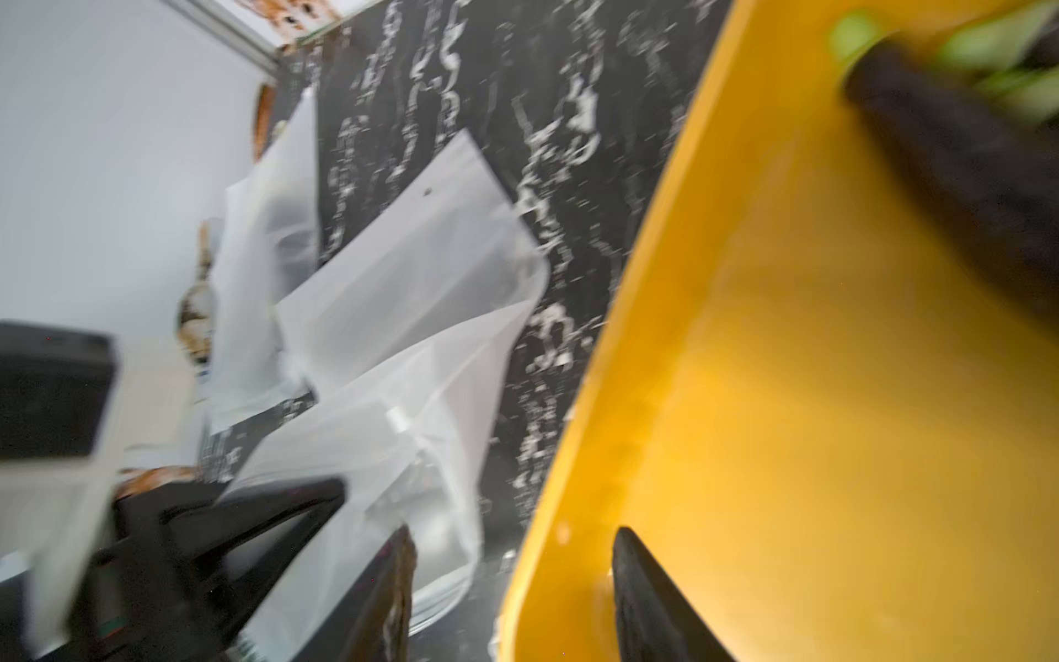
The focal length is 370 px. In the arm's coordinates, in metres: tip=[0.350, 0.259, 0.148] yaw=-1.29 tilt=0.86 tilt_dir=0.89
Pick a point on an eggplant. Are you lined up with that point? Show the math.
Eggplant: pixel (932, 111)
Where the gripper would land if lowered vertically: (644, 482)
Offset right in the picture ≈ 0.117 m
Offset up in the picture ≈ 0.132 m
Picture right, in the arm's axes = (cos(yaw), sin(yaw)) = (cos(-1.29), sin(-1.29)) = (0.277, -0.961)
Picture up, in the arm's axes = (-sin(yaw), cos(yaw)) = (0.961, 0.277)
Move = offset right × picture right + offset up × picture up = 0.117 × (0.277, -0.961) + 0.132 × (0.961, 0.277) = (0.159, -0.076) m
New position = tip + move = (0.350, 0.259) + (0.159, -0.076) = (0.509, 0.183) m
Length of the move = √(0.159² + (-0.076)²) = 0.176 m
Lined up (within 0.02 m)? 0.176 ≥ 0.02, so no
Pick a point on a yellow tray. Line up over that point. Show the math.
Yellow tray: pixel (814, 428)
Where the gripper would land if lowered vertically: (644, 482)
Offset right in the picture ≈ 0.075 m
Offset up in the picture ≈ 0.027 m
Picture right, in the arm's axes = (cos(yaw), sin(yaw)) = (cos(-1.29), sin(-1.29)) = (0.277, -0.961)
Picture up, in the arm's axes = (-sin(yaw), cos(yaw)) = (0.961, 0.277)
Move = offset right × picture right + offset up × picture up = 0.075 × (0.277, -0.961) + 0.027 × (0.961, 0.277) = (0.047, -0.065) m
New position = tip + move = (0.350, 0.259) + (0.047, -0.065) = (0.397, 0.194) m
Length of the move = √(0.047² + (-0.065)²) = 0.080 m
Lined up before moving (within 0.02 m)? 0.080 ≥ 0.02, so no
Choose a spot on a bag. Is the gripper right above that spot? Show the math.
Bag: pixel (269, 242)
Where the gripper would land if lowered vertically: (644, 482)
Offset right in the picture ≈ -0.375 m
Offset up in the picture ≈ 0.204 m
Picture right, in the arm's axes = (cos(yaw), sin(yaw)) = (cos(-1.29), sin(-1.29)) = (0.277, -0.961)
Picture up, in the arm's axes = (-sin(yaw), cos(yaw)) = (0.961, 0.277)
Move = offset right × picture right + offset up × picture up = -0.375 × (0.277, -0.961) + 0.204 × (0.961, 0.277) = (0.092, 0.417) m
New position = tip + move = (0.350, 0.259) + (0.092, 0.417) = (0.442, 0.676) m
Length of the move = √(0.092² + 0.417²) = 0.427 m
Lined up (within 0.02 m)? 0.427 ≥ 0.02, so no
